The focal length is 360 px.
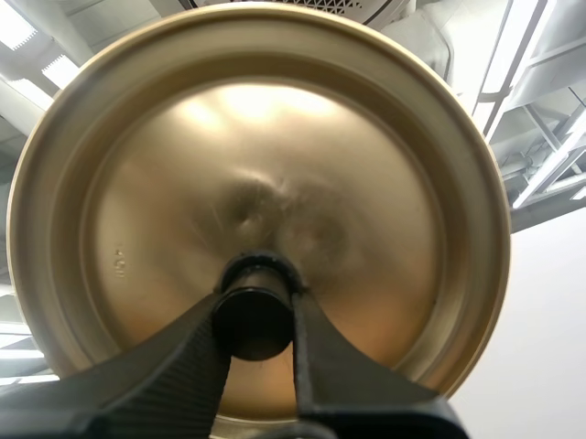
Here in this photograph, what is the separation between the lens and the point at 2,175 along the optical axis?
265.2 centimetres

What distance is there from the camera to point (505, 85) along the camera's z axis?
1.718 m

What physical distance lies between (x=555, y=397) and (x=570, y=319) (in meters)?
0.095

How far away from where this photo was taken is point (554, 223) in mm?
478

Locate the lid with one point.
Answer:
(275,137)

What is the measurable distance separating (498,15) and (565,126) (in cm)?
164.0

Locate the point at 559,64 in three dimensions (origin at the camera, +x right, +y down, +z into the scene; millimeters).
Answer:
(1422, -845, 1927)

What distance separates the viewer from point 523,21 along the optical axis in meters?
1.397

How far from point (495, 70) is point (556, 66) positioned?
1.957ft

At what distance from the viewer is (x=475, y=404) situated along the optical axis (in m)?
0.424

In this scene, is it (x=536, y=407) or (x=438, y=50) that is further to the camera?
(x=438, y=50)

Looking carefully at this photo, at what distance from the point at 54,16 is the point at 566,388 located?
238.9 cm

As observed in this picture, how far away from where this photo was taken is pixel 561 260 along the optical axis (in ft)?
1.510

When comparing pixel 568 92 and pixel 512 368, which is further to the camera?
pixel 568 92

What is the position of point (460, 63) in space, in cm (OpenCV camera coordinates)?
(78.6, -76.2, 173.0)

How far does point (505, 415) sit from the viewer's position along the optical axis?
16.35 inches

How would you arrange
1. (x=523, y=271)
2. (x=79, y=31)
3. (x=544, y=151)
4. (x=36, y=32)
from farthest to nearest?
(x=544, y=151) → (x=79, y=31) → (x=36, y=32) → (x=523, y=271)

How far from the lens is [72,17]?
6.514ft
